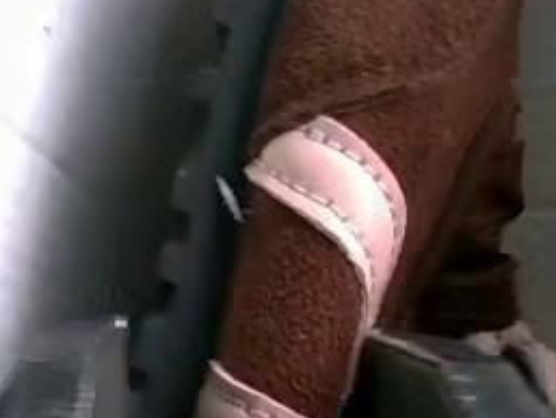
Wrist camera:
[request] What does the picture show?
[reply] A close-up of a brown, fuzzy item with pale pink stitched trim, seen between dark gripper parts.
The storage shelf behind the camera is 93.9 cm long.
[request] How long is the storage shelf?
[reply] 93.9 cm
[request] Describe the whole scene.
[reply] A brown, fuzzy-textured item with a curved pale pink stitched strip fills the middle of the view. To its left are a dark edge with notches and a bright silvery-grey surface. Dark gripper parts show at the bottom, and the image is rather blurry.
[request] Are the camera and the spot at (210, 232) less than 20 cm apart? Write 1 for yes and 0 for no.
[reply] 1
[request] depth of the point @ (375, 213)
[reply] Close to 10.0 cm.
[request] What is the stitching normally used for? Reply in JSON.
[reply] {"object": "stitching", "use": "holding pieces of material together"}
[request] Which is further into the scene, the spot at (301, 59) or the spot at (453, 302)?
[reply] The spot at (453, 302) is farther.
